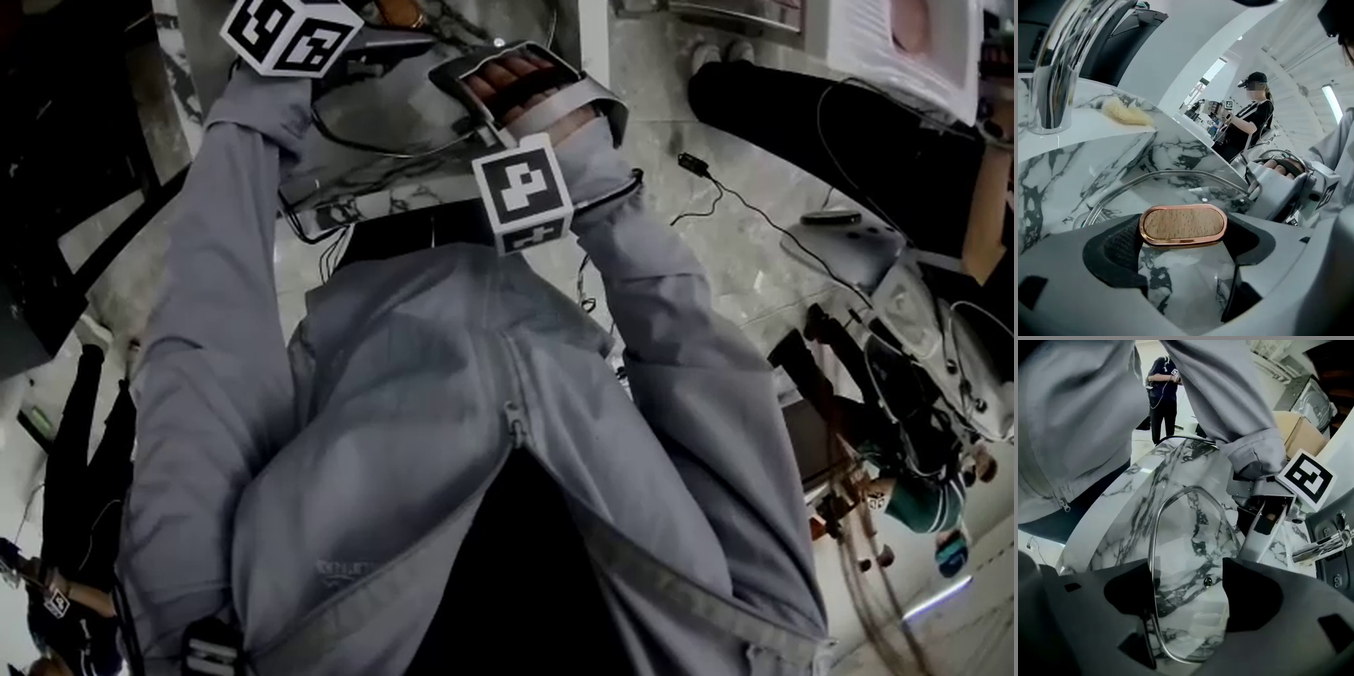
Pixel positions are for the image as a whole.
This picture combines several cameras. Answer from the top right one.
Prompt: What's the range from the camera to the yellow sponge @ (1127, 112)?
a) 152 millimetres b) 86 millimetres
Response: a

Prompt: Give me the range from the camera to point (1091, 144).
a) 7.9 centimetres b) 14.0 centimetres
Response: a

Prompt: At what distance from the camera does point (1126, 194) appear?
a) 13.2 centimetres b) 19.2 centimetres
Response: b

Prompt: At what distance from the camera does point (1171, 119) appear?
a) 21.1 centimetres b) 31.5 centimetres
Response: a

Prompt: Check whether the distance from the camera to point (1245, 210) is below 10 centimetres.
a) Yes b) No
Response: b

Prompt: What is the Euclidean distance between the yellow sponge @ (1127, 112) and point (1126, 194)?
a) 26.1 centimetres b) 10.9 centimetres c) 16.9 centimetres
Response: c

